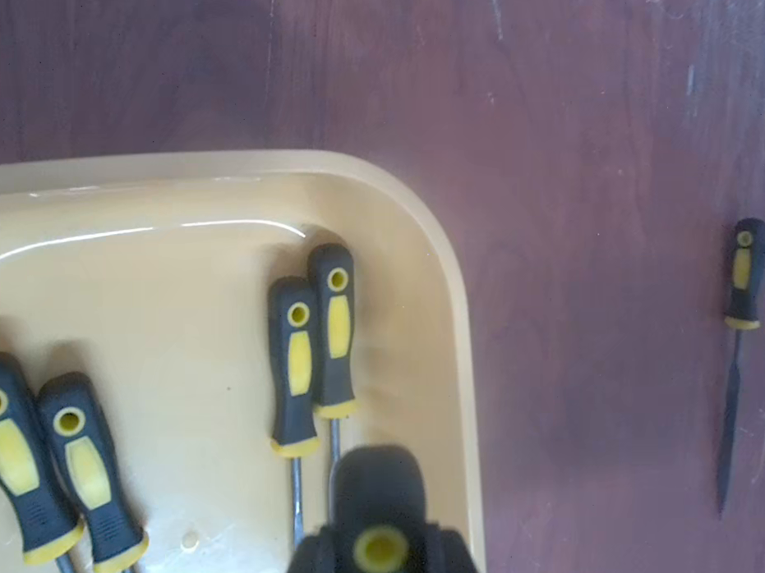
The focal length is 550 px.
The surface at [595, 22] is 0.000 meters above the table.
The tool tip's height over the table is 0.125 meters.
